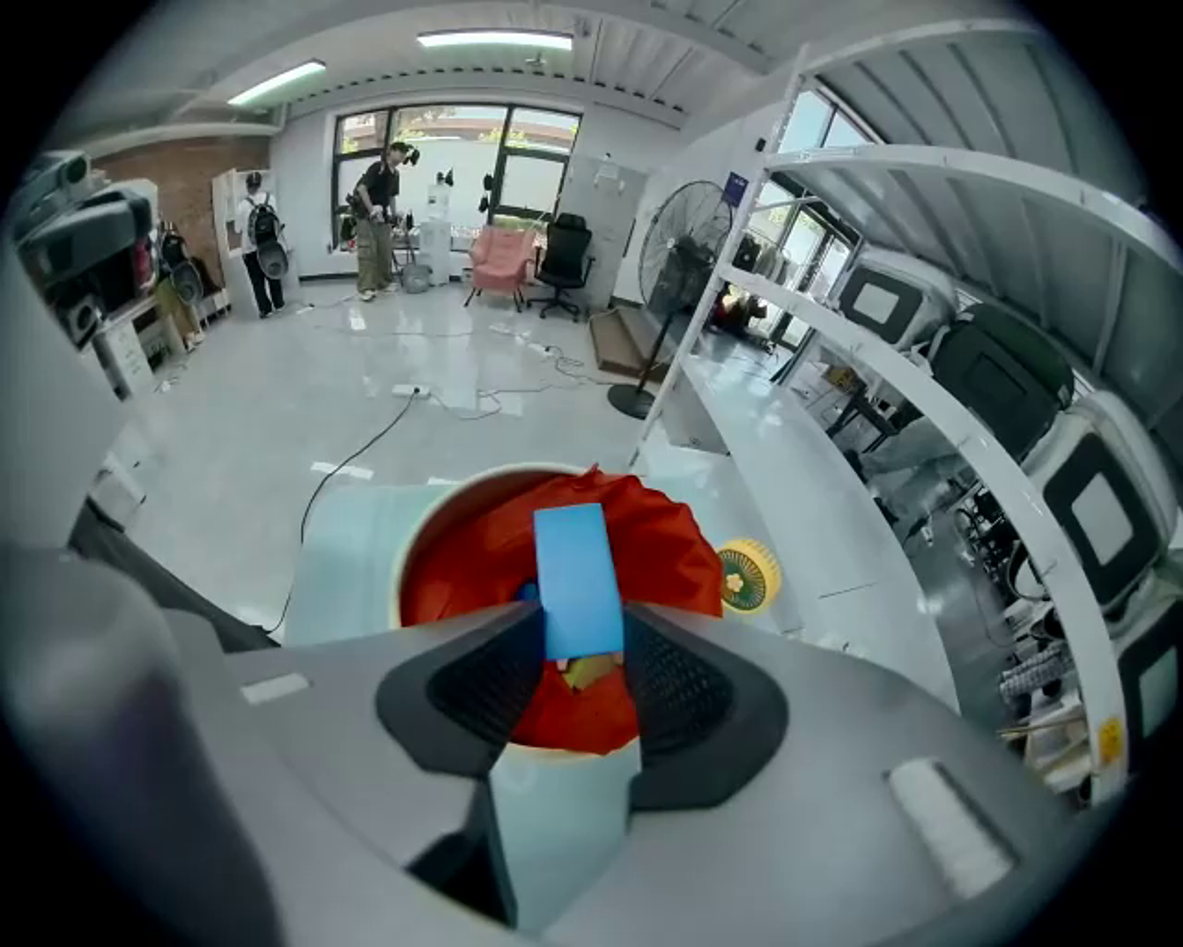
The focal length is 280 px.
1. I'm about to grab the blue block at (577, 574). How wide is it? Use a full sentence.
To grasp the blue block at (577, 574), the gripper must open about 3.3 cm.
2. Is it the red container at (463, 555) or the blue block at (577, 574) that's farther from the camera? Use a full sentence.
Of the red container at (463, 555) and the blue block at (577, 574), the more distant from the viewpoint is the red container.
